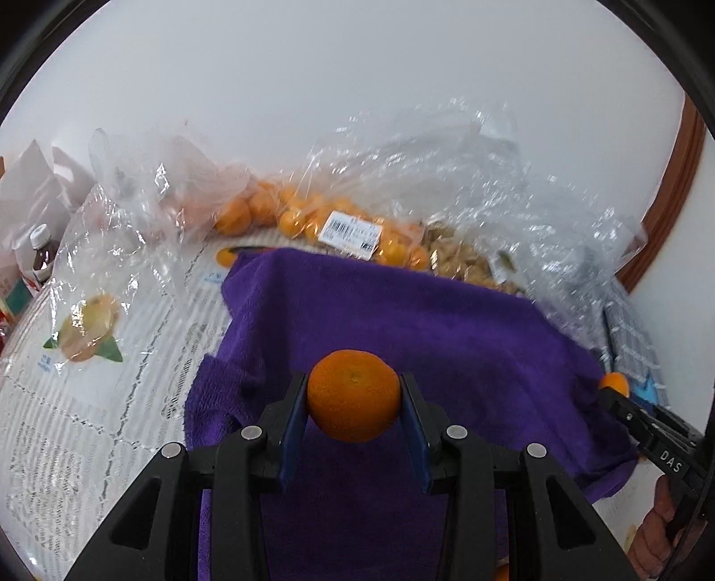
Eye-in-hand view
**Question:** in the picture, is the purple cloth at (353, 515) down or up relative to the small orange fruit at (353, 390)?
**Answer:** Down.

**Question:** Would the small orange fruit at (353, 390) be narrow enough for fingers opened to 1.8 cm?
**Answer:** No.

